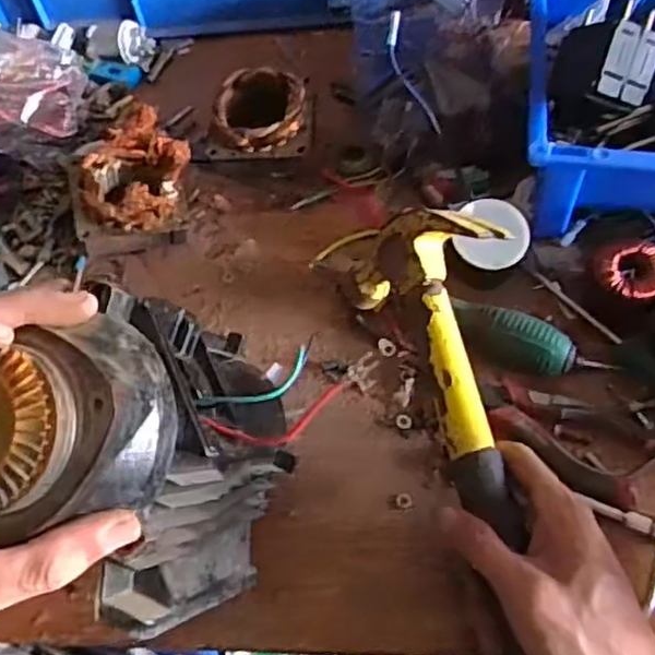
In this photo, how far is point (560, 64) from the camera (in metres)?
0.508

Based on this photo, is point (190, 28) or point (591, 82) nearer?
point (591, 82)

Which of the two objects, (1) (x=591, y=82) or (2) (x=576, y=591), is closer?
(2) (x=576, y=591)

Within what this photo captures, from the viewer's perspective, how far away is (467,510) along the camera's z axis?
38.5cm

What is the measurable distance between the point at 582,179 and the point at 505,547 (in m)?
0.256

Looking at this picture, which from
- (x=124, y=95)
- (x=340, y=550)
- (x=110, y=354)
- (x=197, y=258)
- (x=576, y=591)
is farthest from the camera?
(x=124, y=95)

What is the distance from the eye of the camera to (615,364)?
469mm

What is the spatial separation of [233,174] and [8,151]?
7.34 inches

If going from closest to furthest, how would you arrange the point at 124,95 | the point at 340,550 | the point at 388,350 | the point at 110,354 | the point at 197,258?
the point at 110,354 → the point at 340,550 → the point at 388,350 → the point at 197,258 → the point at 124,95

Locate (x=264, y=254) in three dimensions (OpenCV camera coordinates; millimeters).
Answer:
(-49, -57, 555)

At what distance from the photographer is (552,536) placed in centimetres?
35.3

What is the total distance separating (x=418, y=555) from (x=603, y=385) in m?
0.164

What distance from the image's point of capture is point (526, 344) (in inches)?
17.91

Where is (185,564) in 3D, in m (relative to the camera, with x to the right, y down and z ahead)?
(-0.062, 0.104, 0.318)

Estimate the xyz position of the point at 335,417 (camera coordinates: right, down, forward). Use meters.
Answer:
(0.005, 0.058, 0.466)

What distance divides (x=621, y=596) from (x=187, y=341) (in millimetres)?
240

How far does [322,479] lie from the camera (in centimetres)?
44.8

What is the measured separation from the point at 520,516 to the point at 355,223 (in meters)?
0.277

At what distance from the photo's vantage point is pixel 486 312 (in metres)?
0.467

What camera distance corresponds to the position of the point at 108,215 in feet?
1.688

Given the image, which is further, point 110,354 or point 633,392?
point 633,392

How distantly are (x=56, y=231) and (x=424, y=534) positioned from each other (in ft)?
1.193

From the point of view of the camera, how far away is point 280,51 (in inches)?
27.26
